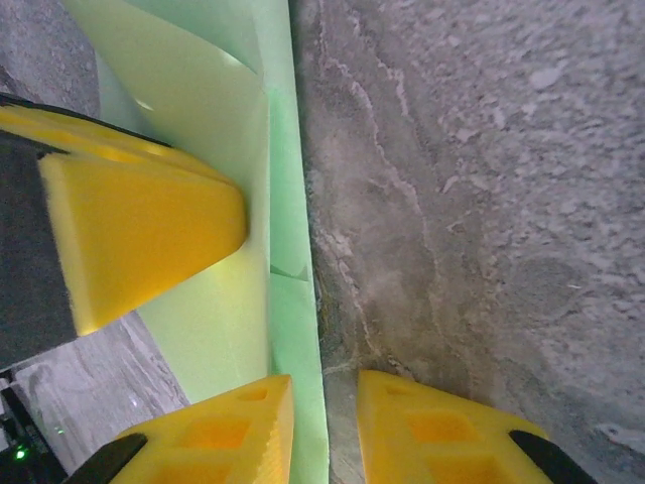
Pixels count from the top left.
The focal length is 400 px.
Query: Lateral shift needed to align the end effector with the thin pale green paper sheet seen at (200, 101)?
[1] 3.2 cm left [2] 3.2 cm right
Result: [1] 3.2 cm left
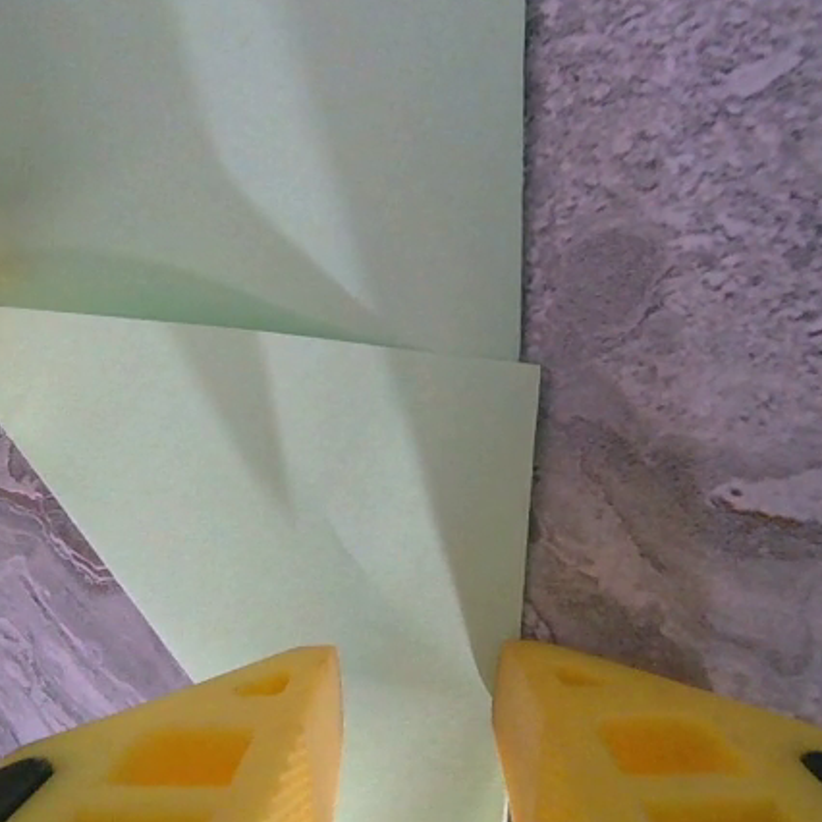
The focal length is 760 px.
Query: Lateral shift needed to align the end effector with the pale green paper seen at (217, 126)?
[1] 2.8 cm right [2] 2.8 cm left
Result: [2] 2.8 cm left
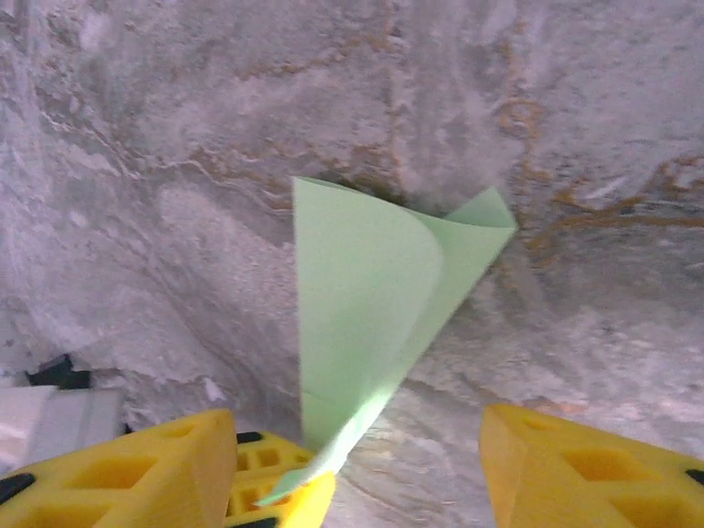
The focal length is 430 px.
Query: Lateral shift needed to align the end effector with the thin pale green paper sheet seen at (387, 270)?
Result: 1.2 cm right
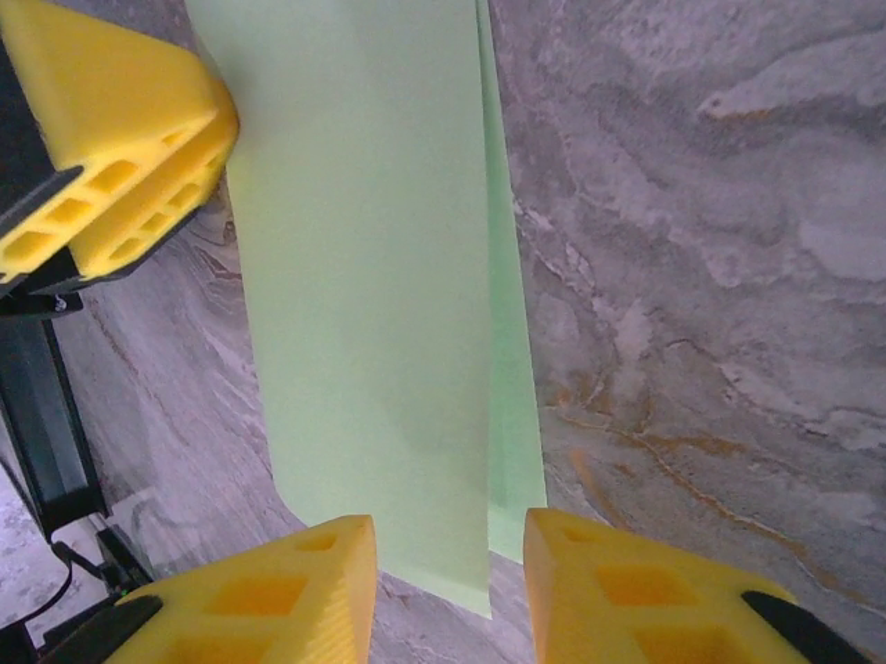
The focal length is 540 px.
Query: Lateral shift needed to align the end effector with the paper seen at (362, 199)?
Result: 1.9 cm left
